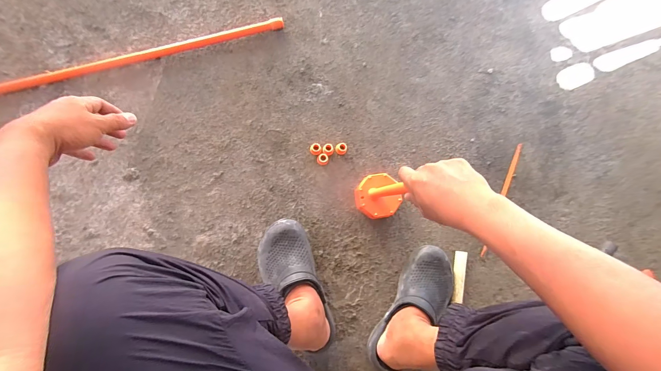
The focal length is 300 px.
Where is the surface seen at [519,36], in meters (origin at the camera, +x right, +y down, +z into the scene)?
(0.504, -0.399, 0.808)

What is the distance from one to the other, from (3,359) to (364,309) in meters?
0.617

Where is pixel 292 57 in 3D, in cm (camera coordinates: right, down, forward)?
(-9.4, -32.2, 75.9)

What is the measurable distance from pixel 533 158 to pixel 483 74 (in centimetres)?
25.1

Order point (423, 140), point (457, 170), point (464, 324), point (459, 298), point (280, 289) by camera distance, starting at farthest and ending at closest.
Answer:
1. point (423, 140)
2. point (459, 298)
3. point (280, 289)
4. point (464, 324)
5. point (457, 170)

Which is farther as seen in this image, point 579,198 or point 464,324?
point 579,198

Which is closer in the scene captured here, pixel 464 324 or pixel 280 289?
pixel 464 324

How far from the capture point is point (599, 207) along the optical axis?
76.4cm

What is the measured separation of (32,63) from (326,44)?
2.292 feet

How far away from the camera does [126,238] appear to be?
2.243ft

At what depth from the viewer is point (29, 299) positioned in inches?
7.88

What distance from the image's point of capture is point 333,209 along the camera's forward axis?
0.723 metres

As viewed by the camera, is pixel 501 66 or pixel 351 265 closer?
pixel 351 265

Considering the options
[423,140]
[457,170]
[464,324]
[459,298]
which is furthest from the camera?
[423,140]

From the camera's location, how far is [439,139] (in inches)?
30.19

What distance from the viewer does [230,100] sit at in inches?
29.13

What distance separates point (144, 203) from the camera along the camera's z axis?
2.291 feet

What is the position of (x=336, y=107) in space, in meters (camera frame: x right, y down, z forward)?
(0.016, -0.196, 0.759)

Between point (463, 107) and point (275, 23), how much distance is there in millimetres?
516

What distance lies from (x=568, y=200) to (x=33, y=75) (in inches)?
52.08

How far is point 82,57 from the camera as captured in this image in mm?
730

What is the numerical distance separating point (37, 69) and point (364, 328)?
3.195ft

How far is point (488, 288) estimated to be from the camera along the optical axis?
0.733 meters
